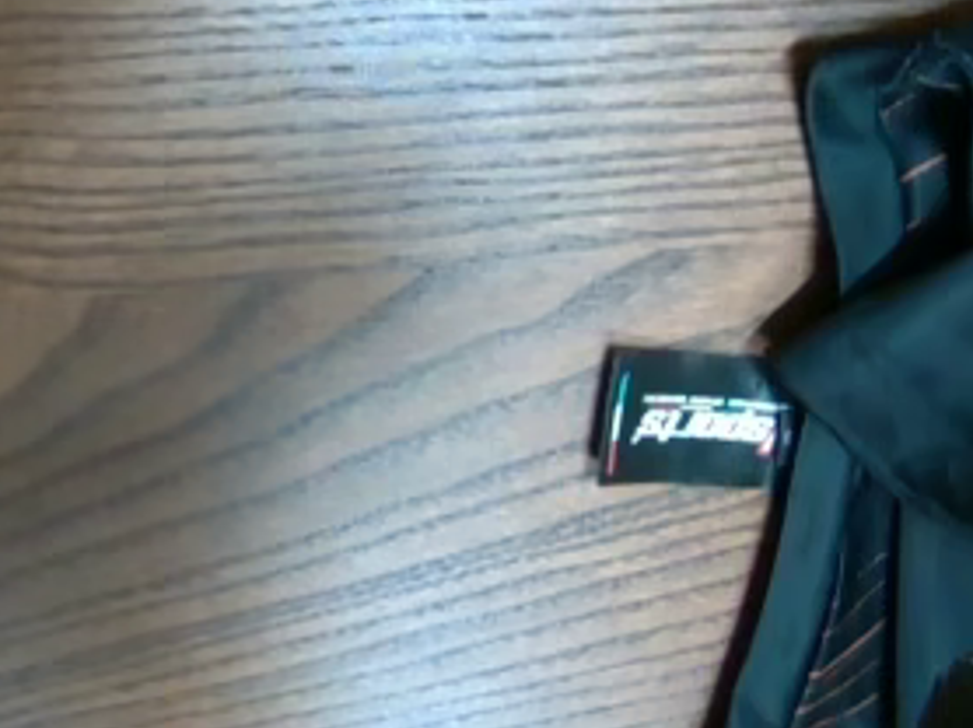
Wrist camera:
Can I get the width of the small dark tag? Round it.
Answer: 3 cm.
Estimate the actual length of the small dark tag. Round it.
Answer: 4 cm.
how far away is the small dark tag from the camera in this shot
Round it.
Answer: 24 cm.
